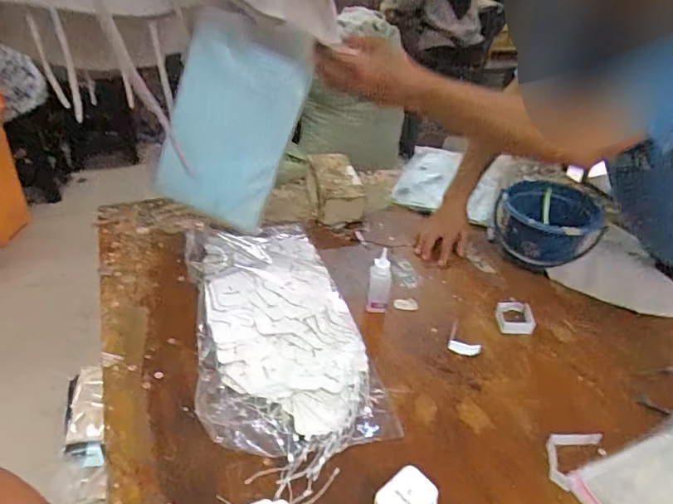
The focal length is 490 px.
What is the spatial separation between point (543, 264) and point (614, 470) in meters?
0.430

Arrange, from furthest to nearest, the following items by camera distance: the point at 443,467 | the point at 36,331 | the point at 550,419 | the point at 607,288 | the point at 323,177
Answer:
1. the point at 36,331
2. the point at 323,177
3. the point at 607,288
4. the point at 550,419
5. the point at 443,467

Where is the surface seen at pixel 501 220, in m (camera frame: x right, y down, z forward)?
(0.366, -0.069, 1.079)

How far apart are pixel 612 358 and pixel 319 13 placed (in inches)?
28.81

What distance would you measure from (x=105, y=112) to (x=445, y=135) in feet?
5.562

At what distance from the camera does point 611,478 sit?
2.132 feet

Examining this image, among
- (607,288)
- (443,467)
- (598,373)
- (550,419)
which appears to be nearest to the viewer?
(443,467)

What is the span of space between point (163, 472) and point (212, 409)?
96mm

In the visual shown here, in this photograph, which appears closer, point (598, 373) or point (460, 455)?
point (460, 455)

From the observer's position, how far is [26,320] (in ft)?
6.786

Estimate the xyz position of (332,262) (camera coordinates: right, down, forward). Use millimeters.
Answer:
(-9, 22, 1031)

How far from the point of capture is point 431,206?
3.832ft

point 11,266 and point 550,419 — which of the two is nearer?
point 550,419

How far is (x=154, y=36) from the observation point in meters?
0.762

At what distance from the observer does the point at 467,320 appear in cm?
88.4

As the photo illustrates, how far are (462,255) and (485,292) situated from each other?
0.354 feet

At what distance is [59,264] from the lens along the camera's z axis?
7.132ft

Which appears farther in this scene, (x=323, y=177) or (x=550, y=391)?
(x=323, y=177)

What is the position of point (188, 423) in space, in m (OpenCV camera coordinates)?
(-0.209, 0.242, 0.689)

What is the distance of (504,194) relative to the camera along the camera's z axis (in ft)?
3.444

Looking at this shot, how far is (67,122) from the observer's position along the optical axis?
7.804 feet

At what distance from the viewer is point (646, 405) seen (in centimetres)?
73.7

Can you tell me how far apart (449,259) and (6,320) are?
189.1 centimetres
